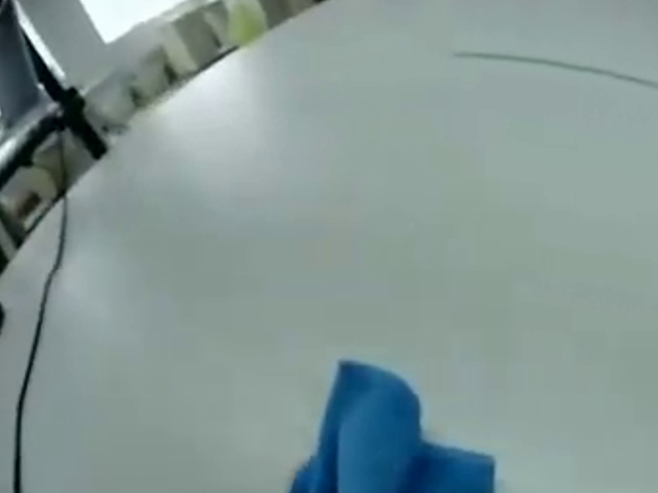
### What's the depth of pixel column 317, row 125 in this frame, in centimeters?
Close to 33.5 cm.

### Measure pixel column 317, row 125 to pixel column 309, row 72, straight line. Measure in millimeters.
roughly 155 mm

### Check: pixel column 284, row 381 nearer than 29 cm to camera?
Yes.

